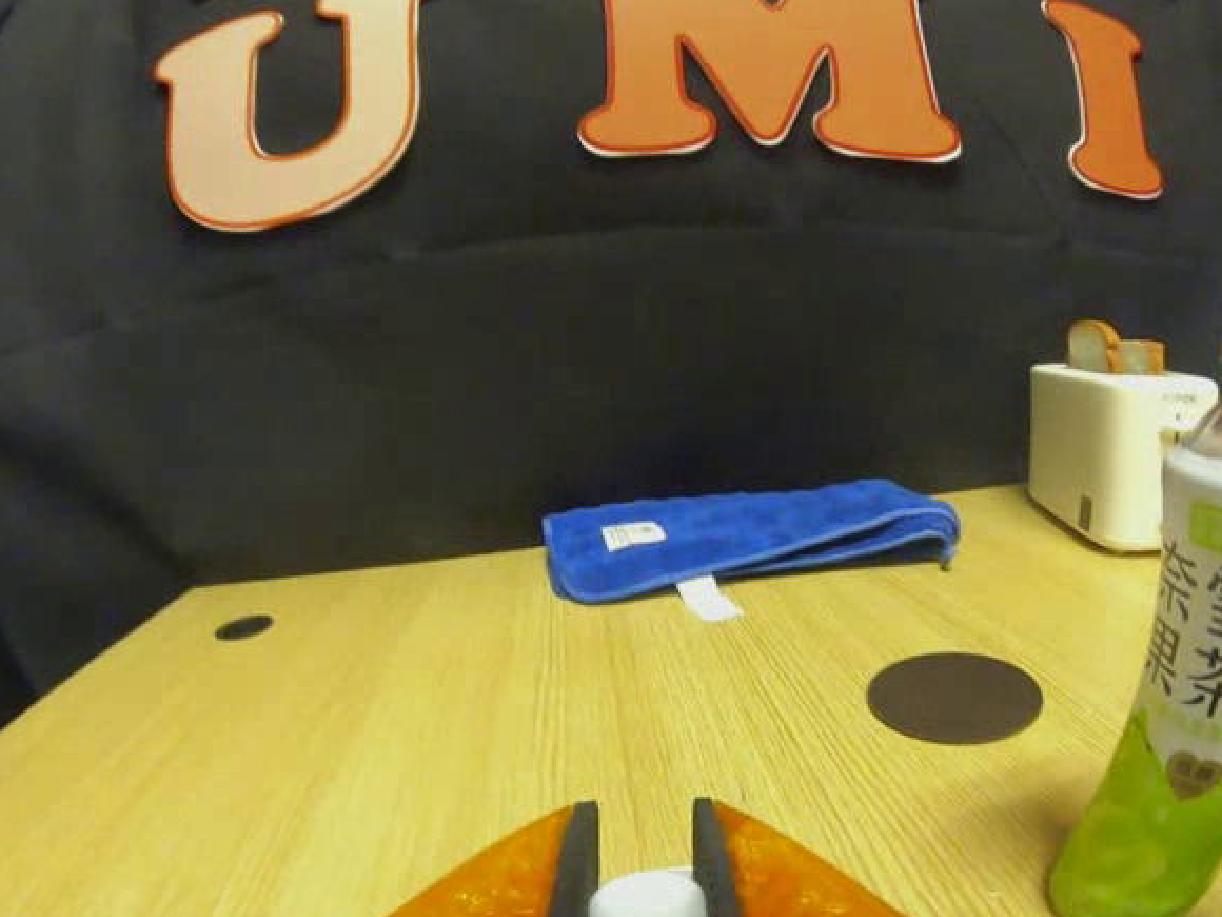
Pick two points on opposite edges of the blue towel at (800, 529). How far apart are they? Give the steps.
Physical size ≈ 35.0 cm
Edge pixels: (551, 559), (953, 512)
Size in the image = √((953 − 551)² + (559 − 512)²) = 405 px
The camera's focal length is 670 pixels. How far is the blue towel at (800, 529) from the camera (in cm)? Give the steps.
Distance from the camera = focal length × physical size ÷ size in the image = 670 × 35.0 ÷ 405 = 57.9 cm
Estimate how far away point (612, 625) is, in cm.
50.1
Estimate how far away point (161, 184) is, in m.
0.448
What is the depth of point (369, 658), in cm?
46.7
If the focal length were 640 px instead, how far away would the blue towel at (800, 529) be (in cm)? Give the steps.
Distance from the camera = focal length × physical size ÷ size in the image = 640 × 35.0 ÷ 405 = 55.3 cm
